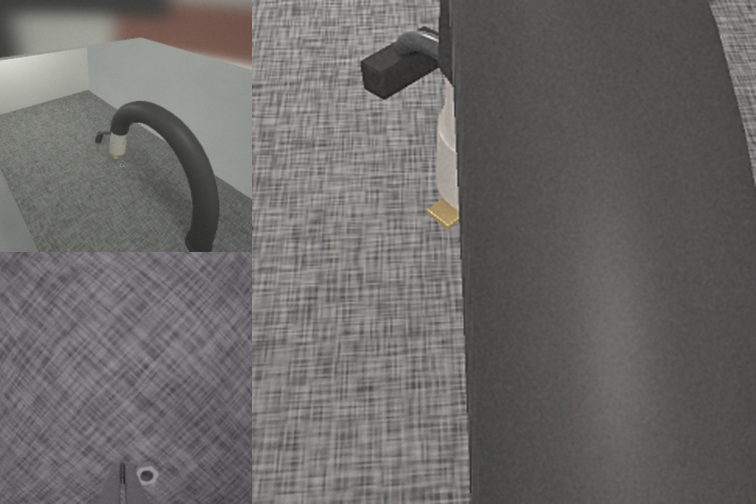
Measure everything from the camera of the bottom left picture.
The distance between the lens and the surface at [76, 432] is 17.5 centimeters.
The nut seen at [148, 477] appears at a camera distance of 17.2 centimeters.
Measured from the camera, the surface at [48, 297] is 16.5 centimeters away.
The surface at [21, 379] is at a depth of 17.2 centimeters.
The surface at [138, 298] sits 16.4 centimeters from the camera.
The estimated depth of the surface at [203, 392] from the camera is 17.0 centimeters.
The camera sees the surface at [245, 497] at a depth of 17.9 centimeters.
